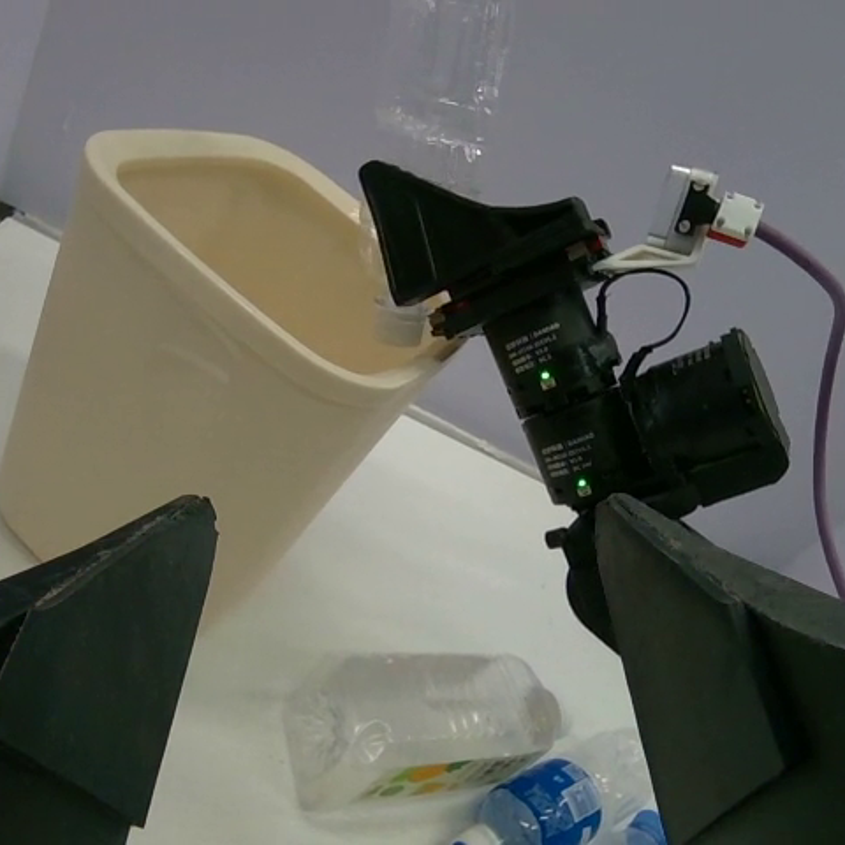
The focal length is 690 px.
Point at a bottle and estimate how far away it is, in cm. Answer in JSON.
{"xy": [382, 726], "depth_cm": 42.2}
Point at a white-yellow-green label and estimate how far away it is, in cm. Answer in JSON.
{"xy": [418, 782], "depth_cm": 44.4}
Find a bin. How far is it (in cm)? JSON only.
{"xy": [206, 361], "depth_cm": 31.7}
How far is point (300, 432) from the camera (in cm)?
32.8
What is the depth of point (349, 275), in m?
0.487
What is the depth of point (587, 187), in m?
0.717
